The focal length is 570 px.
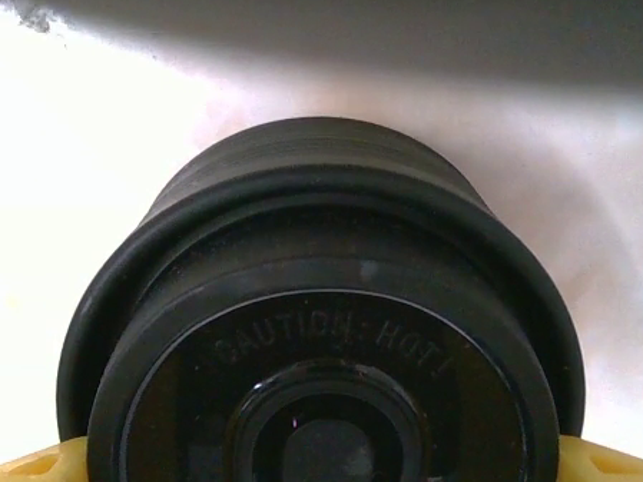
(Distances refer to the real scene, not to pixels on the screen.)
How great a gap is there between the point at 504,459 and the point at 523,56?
77mm

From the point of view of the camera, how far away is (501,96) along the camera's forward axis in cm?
11.6

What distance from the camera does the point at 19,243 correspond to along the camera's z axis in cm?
12.8

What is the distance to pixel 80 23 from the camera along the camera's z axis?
10.7 centimetres

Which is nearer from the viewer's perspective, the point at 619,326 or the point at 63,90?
the point at 63,90

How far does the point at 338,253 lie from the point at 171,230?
2.8cm

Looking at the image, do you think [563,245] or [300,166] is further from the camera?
[563,245]

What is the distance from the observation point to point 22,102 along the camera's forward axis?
0.114 m

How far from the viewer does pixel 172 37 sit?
0.109 meters

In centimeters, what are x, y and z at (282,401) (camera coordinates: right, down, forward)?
(-0.5, 2.2, 7.6)

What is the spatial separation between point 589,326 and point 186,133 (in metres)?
0.110

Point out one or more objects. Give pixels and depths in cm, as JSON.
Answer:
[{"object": "topmost black lid", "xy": [321, 401], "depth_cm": 7.6}]

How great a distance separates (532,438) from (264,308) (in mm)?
44

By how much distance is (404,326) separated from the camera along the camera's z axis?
75mm

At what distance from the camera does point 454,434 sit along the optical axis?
0.264ft

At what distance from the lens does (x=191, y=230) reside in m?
0.086

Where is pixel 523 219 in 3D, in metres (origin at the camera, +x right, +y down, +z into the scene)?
(0.046, -0.005, 0.129)

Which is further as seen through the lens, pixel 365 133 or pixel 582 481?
pixel 365 133
